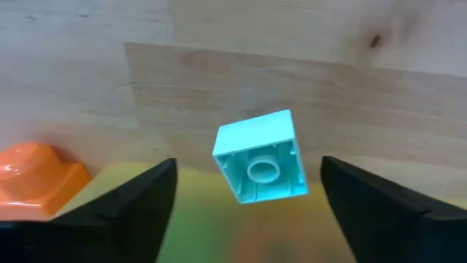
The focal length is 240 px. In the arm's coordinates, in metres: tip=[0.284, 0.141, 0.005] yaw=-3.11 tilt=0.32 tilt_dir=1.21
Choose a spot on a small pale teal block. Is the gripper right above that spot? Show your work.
Small pale teal block: pixel (260, 164)
Spot straight below the gripper: (255, 172)
Offset right in the picture ≈ 0.001 m
Offset up in the picture ≈ 0.009 m
Picture right, in the arm's axes = (cos(yaw), sin(yaw)) = (cos(-3.11), sin(-3.11)) = (-1.000, -0.032)
Picture up, in the arm's axes = (-sin(yaw), cos(yaw)) = (0.032, -1.000)
Move = offset right · picture right + offset up · picture up = 0.001 · (-1.000, -0.032) + 0.009 · (0.032, -1.000) = (-0.001, -0.009) m
New position = tip + move = (0.284, 0.141) + (-0.001, -0.009) = (0.283, 0.132) m
Distance to move = √((-0.001)² + (-0.009)²) = 0.009 m
Lined up (within 0.02 m)? 0.009 < 0.02, so yes
